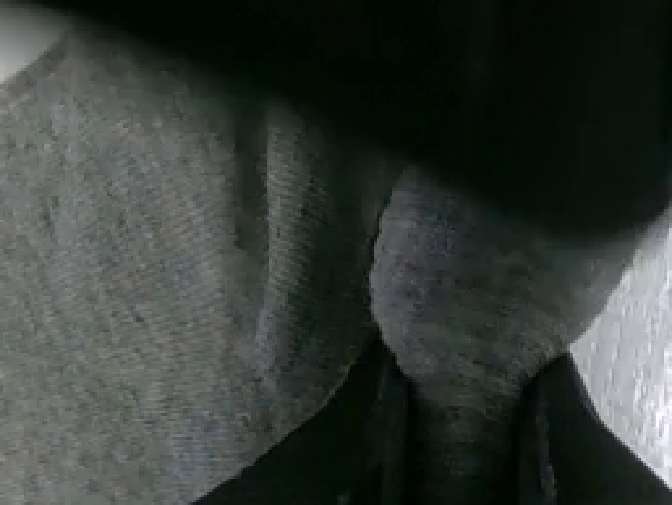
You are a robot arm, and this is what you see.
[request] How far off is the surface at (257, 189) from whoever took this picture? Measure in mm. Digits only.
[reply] 156
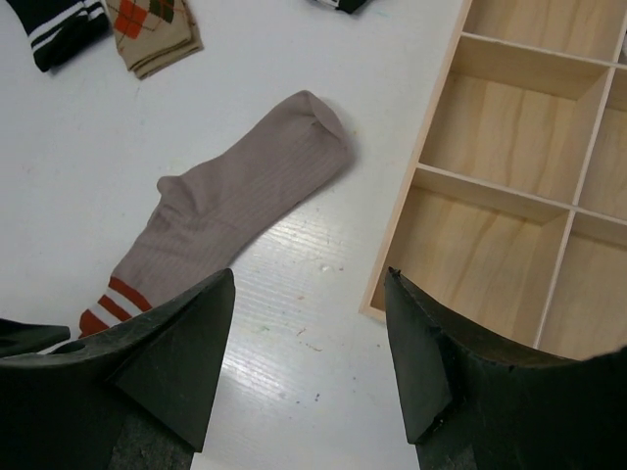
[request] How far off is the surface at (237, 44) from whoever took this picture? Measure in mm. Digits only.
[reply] 372
